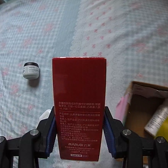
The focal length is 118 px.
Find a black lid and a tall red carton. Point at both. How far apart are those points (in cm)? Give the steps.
Black lid: pixel (31, 64), depth: about 36.1 cm
Tall red carton: pixel (79, 102), depth: about 8.7 cm
Gap in the image plane: about 17.0 cm
Depth gap = 36.1 - 8.7 = 27.4 cm
Distance = sqrt(gap in the image plane^2 + depth gap^2) = sqrt(17.0^2 + 27.4^2) = 32.2 cm
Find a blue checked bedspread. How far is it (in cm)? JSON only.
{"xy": [98, 35], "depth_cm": 37.6}
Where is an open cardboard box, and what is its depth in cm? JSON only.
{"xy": [156, 90], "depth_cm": 21.9}
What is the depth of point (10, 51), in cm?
45.8
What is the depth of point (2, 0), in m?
0.787
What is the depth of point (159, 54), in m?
0.311
